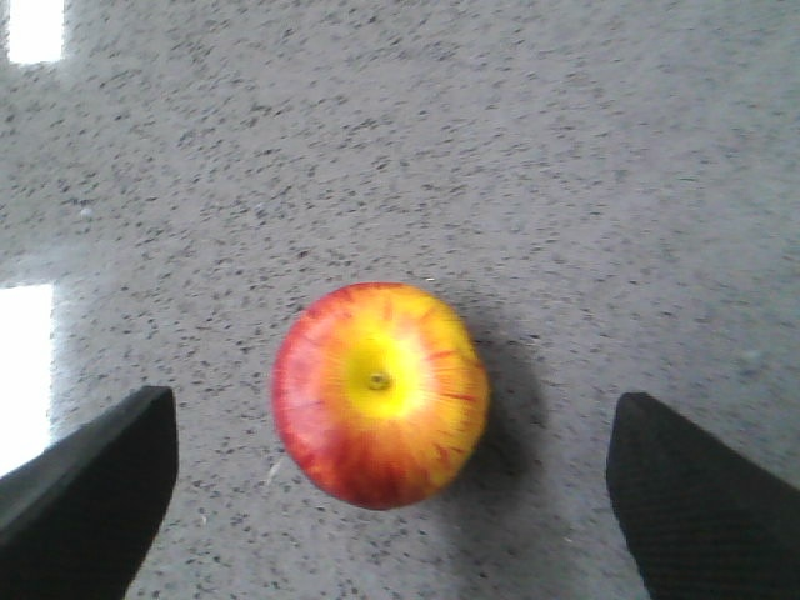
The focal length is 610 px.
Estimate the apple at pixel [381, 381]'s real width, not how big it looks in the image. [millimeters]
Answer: 64 mm
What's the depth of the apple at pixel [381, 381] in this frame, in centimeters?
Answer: 18.5 cm
